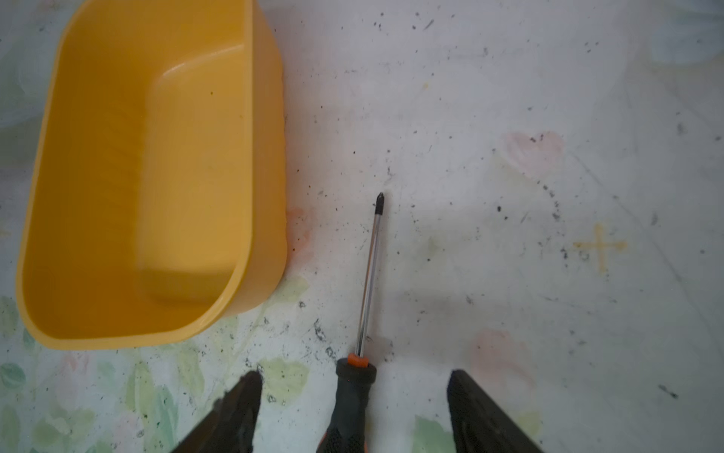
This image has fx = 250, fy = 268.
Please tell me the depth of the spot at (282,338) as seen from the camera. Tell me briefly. Roughly 0.179 m from the viewpoint.
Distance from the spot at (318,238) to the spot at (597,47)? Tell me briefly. About 0.219 m apart.
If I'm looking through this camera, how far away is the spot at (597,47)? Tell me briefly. Around 0.166 m.
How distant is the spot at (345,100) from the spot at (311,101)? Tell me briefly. 0.028 m or so.
